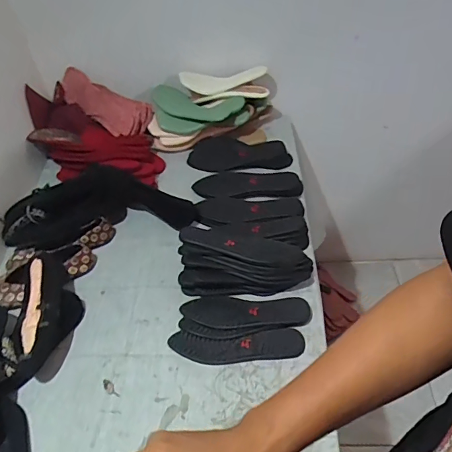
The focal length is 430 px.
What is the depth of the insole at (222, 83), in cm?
109.8
